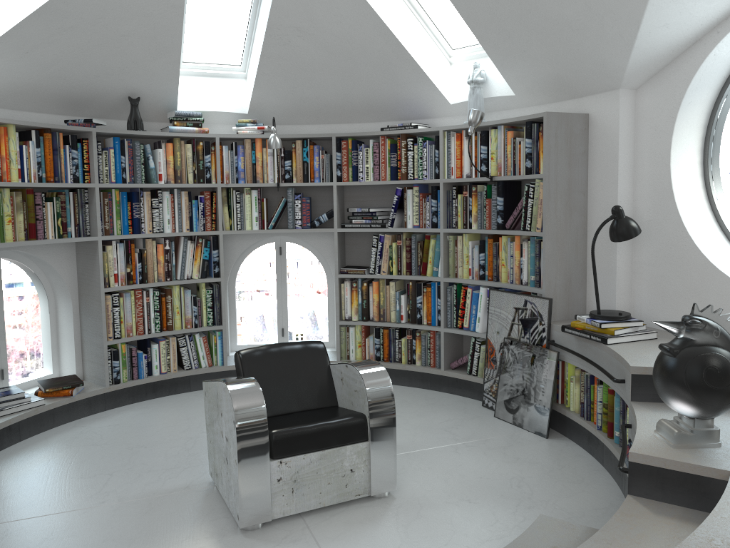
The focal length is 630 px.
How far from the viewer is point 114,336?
4.71m

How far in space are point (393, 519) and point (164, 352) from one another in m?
2.65

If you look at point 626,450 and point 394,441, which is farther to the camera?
point 394,441

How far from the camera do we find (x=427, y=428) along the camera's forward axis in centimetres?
418

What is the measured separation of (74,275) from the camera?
4772 mm

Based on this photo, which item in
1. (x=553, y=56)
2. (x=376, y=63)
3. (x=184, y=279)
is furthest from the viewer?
(x=184, y=279)

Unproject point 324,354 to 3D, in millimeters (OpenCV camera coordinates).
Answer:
(-233, 564, 3592)

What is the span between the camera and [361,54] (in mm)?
4703

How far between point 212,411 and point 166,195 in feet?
7.28

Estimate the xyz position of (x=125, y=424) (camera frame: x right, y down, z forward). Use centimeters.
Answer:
(-165, 117, 436)

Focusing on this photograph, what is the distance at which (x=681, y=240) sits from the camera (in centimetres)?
368

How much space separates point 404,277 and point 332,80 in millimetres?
1664

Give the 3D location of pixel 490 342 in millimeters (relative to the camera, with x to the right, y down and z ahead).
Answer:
(899, 631, 4541)

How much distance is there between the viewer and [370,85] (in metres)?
4.99

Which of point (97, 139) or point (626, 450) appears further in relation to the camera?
point (97, 139)

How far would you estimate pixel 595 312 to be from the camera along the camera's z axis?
3719 millimetres

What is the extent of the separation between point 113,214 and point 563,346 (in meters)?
3.32

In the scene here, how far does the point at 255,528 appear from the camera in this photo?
9.60 ft

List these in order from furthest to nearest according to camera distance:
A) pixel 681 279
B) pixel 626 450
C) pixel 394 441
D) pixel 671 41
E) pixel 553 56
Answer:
pixel 553 56 > pixel 681 279 > pixel 671 41 > pixel 394 441 > pixel 626 450

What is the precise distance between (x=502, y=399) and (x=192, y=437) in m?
2.08

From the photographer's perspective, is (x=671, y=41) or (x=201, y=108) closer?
(x=671, y=41)

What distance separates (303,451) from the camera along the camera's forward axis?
3.00m

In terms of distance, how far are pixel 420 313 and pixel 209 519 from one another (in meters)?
2.48
